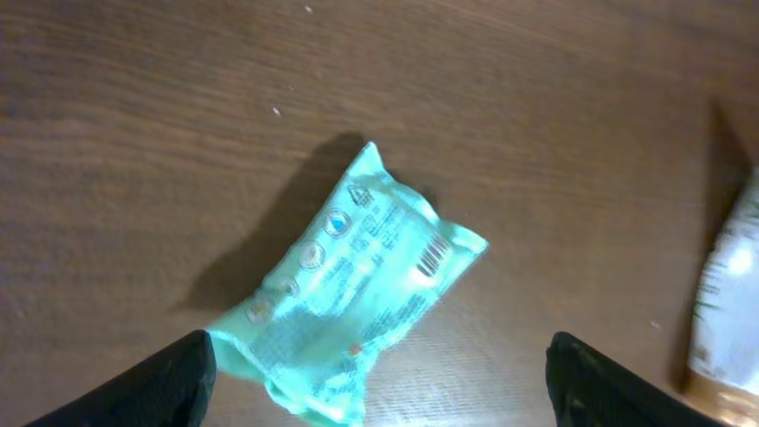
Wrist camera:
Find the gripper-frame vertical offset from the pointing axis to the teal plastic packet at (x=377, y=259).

down 2.2 centimeters

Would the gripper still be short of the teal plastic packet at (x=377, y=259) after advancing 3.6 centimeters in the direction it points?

yes

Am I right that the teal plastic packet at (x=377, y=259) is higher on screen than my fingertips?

yes

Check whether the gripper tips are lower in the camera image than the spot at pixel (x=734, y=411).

no

